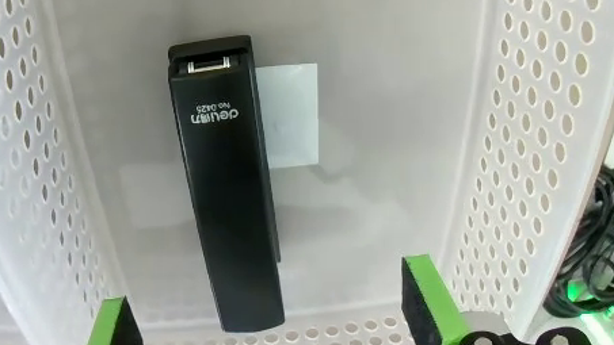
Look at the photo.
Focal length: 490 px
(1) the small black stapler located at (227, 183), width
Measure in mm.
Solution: I'd say 29 mm.
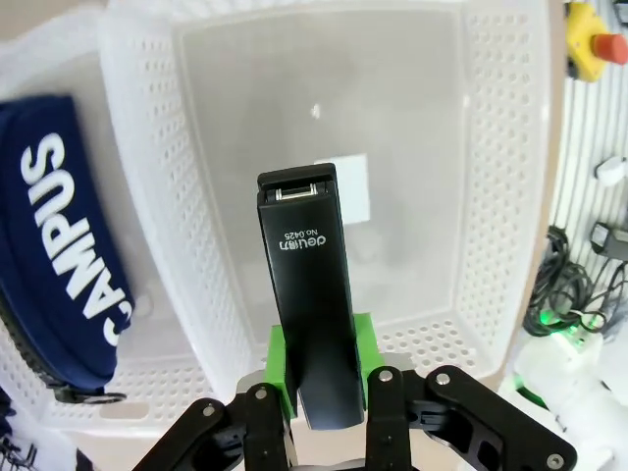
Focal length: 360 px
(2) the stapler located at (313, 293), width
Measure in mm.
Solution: I'd say 27 mm.
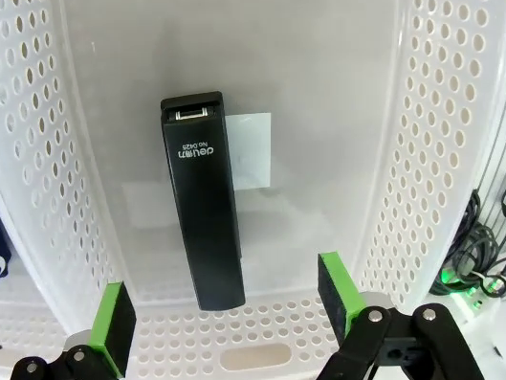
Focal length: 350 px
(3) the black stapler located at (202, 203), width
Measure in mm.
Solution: I'd say 28 mm.
